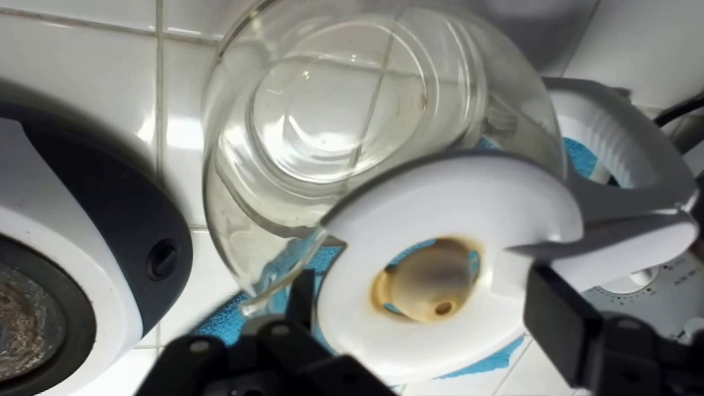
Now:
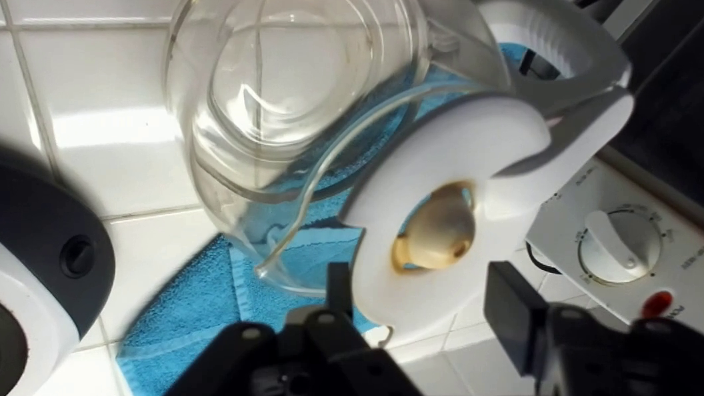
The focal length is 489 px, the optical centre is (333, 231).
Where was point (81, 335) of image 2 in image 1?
[143, 334]
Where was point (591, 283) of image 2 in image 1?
hidden
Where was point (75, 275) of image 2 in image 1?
[156, 277]
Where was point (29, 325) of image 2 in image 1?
[103, 318]
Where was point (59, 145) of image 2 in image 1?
[168, 148]
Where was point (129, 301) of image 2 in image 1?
[189, 310]
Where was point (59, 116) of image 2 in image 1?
[178, 122]
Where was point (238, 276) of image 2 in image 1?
hidden
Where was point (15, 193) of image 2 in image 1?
[122, 188]
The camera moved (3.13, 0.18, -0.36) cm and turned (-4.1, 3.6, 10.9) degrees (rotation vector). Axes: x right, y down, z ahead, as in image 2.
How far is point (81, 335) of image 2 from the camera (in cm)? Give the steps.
Same point in image 1: (143, 334)
Lens distortion: small
Without the rotation = (143, 334) rotated by (4.1, -3.6, -10.9) degrees = (130, 337)
Parallax in x = 130 − 81 = 49 px
Pixels from centre = 130 − 333 = -203 px
Depth = (focal length × move right − pixels from centre × move ahead) ÷ parallax = (489 × 3.13 − (-203) × (-0.36)) ÷ 49 = (1530.57 − 73.08) ÷ 49 = 1457.49 ÷ 49 = 29.7 cm
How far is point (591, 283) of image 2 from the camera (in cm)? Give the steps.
Same point in image 1: hidden, so can't triangulate
Depth by eye ≈ 27.8 cm
